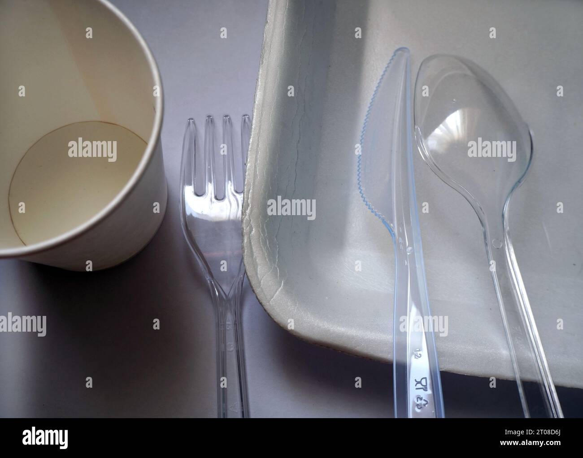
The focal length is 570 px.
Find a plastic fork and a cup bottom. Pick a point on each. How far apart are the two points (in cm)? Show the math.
Plastic fork: pixel (219, 245), depth: about 19.2 cm
Cup bottom: pixel (71, 177), depth: about 19.9 cm
Difference across the image: about 5.8 cm
Depth difference = 19.9 - 19.2 = 0.7 cm
Distance = sqrt(difference across the image^2 + depth difference^2) = sqrt(5.8^2 + 0.7^2) = 5.8 cm
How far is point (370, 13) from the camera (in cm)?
22.0
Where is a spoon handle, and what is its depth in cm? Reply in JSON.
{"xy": [521, 328], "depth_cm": 18.5}
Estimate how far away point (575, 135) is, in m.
0.211
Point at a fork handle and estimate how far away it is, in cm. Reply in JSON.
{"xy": [231, 357], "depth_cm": 18.9}
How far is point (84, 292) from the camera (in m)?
0.197
